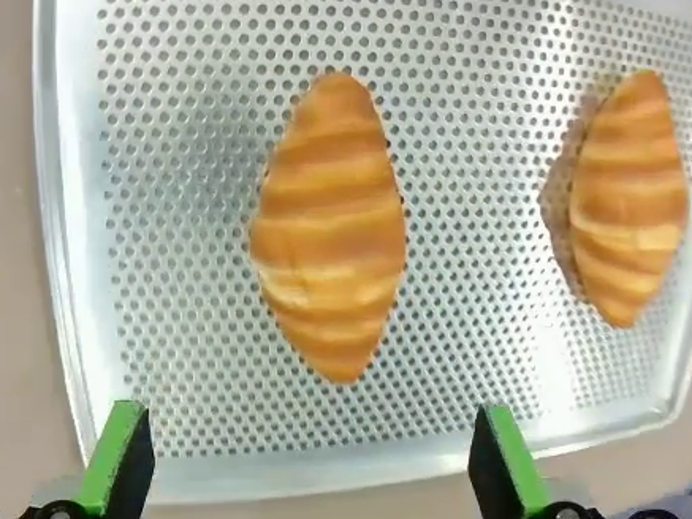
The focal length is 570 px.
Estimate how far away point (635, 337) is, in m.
0.340
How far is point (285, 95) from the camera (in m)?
0.259
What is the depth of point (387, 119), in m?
0.271
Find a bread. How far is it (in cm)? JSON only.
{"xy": [330, 225], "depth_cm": 23.5}
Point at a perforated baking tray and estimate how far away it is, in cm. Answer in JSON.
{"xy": [189, 19], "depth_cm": 24.2}
